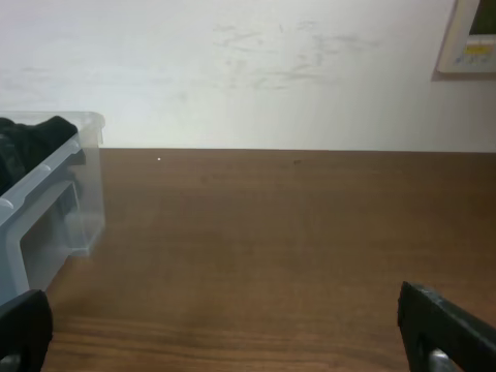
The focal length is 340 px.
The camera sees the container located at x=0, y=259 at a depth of 22.7 cm.
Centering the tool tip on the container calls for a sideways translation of 14.3 cm left.
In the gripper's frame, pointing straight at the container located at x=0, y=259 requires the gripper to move down.
